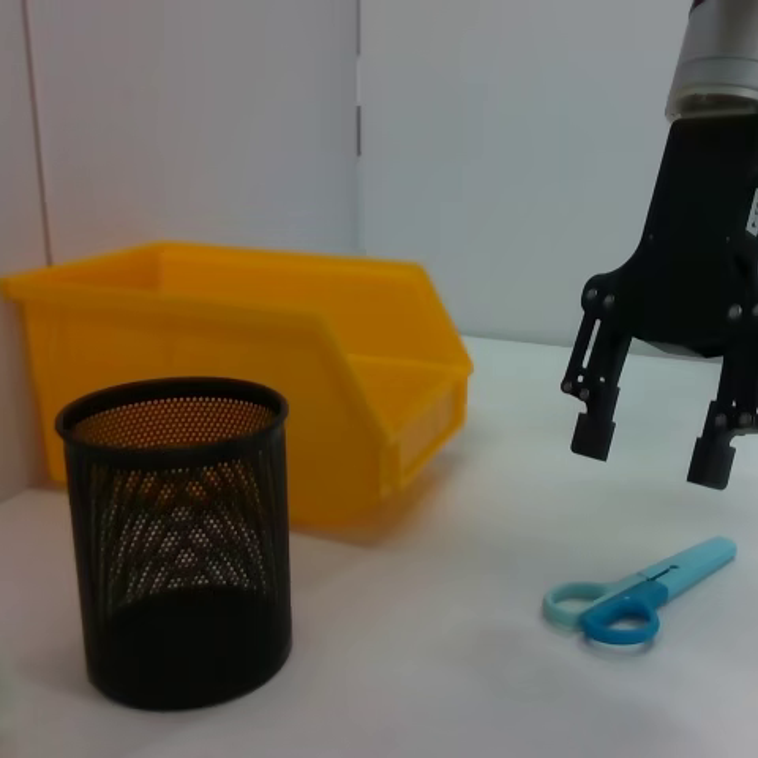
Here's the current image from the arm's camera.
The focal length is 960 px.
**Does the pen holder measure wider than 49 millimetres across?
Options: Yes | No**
Yes

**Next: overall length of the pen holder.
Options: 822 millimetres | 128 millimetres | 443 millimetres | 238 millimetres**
128 millimetres

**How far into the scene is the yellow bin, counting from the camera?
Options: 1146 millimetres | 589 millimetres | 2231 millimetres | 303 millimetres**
589 millimetres

